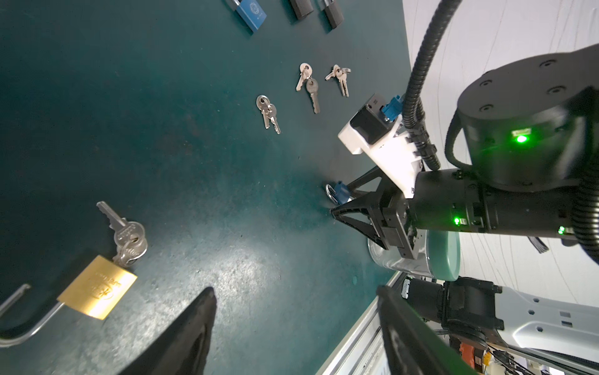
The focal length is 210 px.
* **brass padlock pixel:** x=97, y=288
